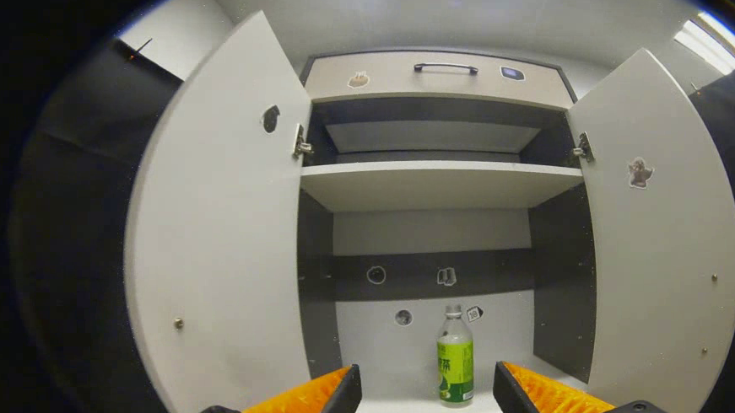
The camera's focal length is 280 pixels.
Which is farther from the spot the photo was taken from, the spot at [510, 315] or the spot at [288, 411]? the spot at [510, 315]
How far back from the lens is the spot at [525, 93]? about 38.5 cm
From where this photo was taken, how far away is the spot at [325, 367]? about 40.8 cm
